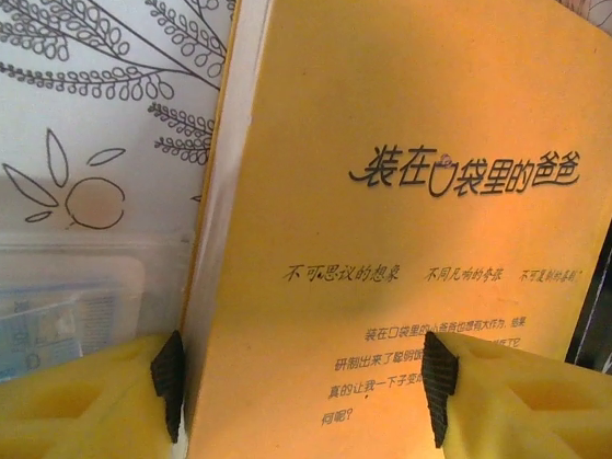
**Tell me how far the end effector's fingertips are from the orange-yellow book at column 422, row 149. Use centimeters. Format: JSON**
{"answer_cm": 5.3}

